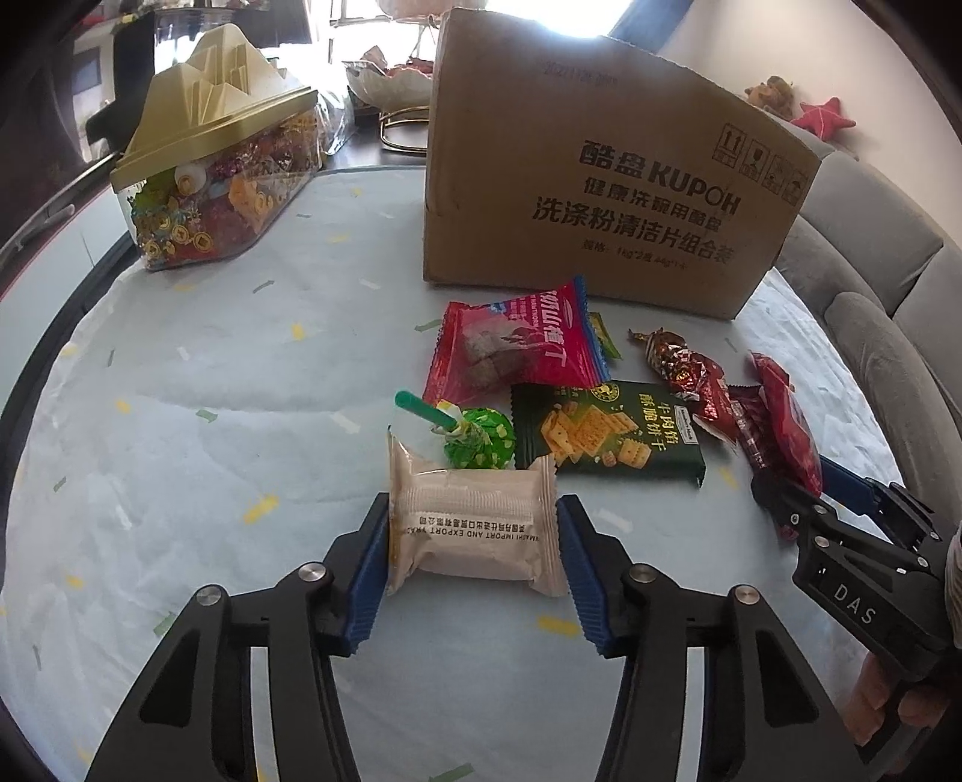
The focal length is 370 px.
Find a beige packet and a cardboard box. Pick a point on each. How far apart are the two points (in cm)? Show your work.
Beige packet: pixel (456, 522), depth ~ 10.2 cm
Cardboard box: pixel (596, 159), depth ~ 13.6 cm
Offset in the image plane ~ 16.0 cm
Depth offset = 13.6 - 10.2 = 3.4 cm
Straight-line distance = sqrt(offset in the image plane**2 + depth offset**2) = sqrt(16.0**2 + 3.4**2) = 16.4 cm
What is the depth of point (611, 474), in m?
0.141
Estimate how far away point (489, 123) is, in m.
0.122
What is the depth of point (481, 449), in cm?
12.3
